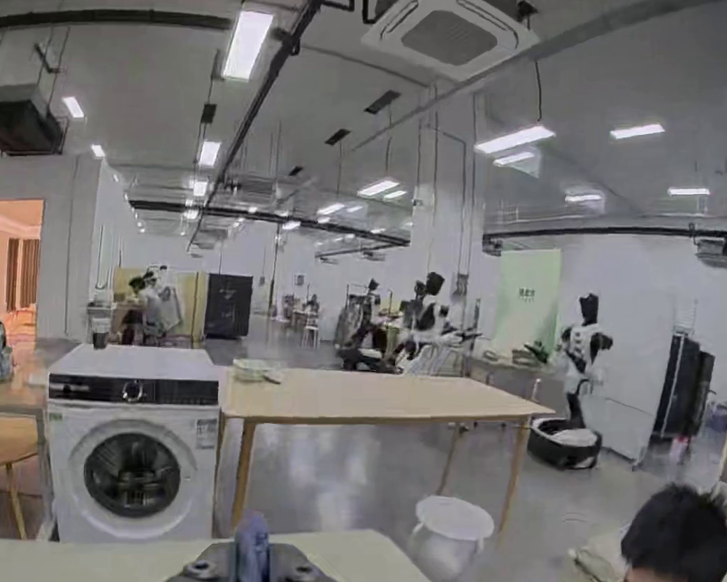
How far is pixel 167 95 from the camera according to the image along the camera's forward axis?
6.866 meters

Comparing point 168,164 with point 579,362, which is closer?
point 579,362

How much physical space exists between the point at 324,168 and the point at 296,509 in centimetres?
825.2

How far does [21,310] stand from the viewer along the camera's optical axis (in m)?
4.839

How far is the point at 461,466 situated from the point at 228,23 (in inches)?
172.59

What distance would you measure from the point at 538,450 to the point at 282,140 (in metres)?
8.083

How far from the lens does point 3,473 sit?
138.8cm

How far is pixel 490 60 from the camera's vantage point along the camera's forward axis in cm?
297.2

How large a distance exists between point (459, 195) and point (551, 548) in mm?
5818

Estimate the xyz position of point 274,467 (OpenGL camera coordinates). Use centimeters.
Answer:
(-62.0, -129.0, -266.0)

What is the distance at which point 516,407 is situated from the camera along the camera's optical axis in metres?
1.996

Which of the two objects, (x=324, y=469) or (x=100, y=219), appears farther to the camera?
(x=100, y=219)

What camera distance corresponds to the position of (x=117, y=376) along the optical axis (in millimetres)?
1044

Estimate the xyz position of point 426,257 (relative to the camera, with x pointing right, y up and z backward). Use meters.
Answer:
(1.056, 0.569, -6.729)

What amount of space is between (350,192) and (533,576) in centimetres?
809.8

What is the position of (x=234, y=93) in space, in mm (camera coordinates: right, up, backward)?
(-2256, 4020, -7118)

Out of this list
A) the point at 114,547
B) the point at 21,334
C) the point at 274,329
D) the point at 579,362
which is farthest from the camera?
the point at 274,329

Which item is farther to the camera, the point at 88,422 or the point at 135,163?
the point at 135,163

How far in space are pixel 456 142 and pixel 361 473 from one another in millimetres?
5928

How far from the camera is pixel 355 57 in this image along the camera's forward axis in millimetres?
6015

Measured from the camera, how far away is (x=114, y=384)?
1.037 metres

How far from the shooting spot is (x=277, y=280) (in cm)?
818.1

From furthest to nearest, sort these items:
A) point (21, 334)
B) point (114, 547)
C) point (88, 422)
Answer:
point (21, 334) → point (88, 422) → point (114, 547)
